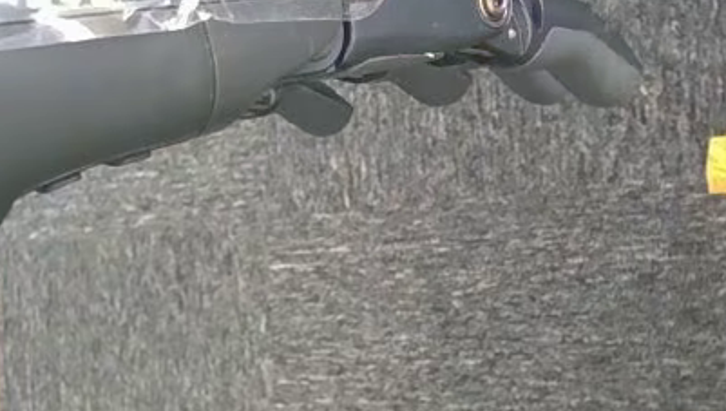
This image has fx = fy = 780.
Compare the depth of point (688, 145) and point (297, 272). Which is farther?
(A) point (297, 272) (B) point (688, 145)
A
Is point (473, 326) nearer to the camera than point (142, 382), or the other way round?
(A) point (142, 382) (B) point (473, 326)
B
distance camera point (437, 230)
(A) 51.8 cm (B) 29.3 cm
A
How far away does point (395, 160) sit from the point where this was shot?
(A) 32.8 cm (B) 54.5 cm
B
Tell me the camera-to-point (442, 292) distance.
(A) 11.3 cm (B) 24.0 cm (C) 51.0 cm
C
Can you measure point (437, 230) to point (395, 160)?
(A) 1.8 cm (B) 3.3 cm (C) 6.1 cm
C
